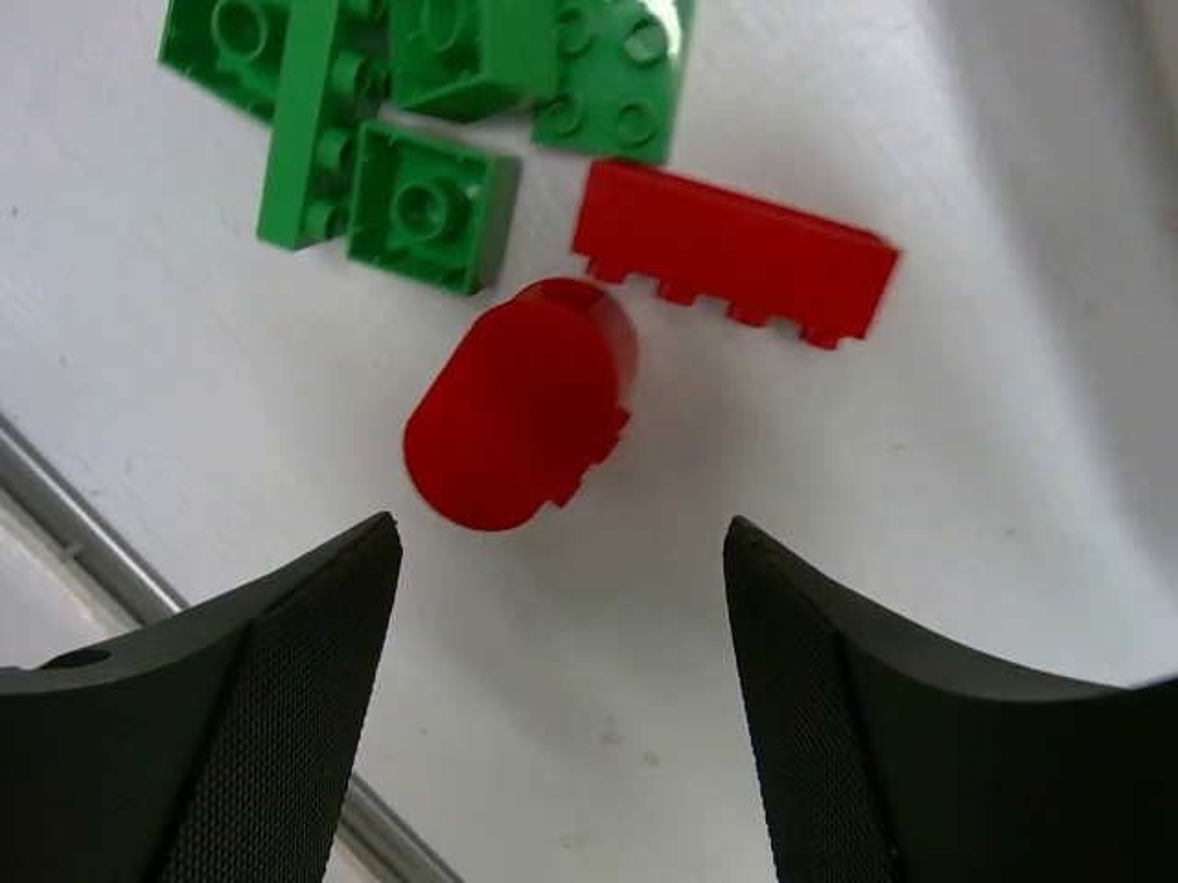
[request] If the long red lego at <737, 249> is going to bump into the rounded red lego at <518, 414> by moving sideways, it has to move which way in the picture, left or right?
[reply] left
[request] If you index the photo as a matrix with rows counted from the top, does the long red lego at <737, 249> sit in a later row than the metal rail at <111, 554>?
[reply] no
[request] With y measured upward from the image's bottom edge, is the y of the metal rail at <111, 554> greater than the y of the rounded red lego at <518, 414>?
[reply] no
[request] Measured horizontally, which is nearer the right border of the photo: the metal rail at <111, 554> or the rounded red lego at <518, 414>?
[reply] the rounded red lego
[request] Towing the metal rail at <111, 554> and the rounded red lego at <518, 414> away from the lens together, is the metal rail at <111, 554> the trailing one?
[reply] no
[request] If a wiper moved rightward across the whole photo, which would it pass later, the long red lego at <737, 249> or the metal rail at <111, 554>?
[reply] the long red lego
